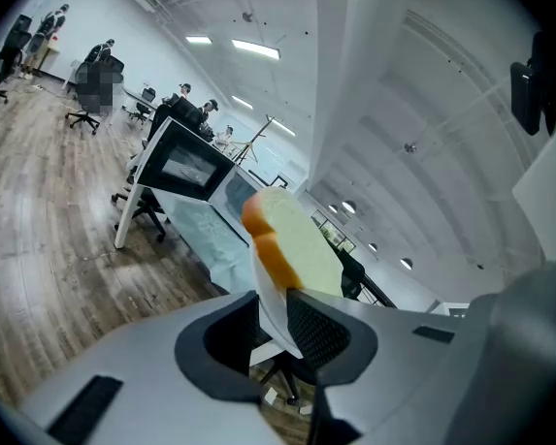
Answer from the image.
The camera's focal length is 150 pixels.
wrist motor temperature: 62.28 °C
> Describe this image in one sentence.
A tilted wide-angle gripper view shows a slice of bread near the jaws, with a wood-floored office behind it containing desks, black chairs and several people.
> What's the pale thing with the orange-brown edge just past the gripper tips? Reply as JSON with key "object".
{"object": "slice of bread"}
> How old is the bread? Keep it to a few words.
Can't tell from the photo.
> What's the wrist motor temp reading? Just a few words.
62.28 °C
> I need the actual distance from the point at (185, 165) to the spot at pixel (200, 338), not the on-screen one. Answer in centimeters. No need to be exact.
57 centimeters
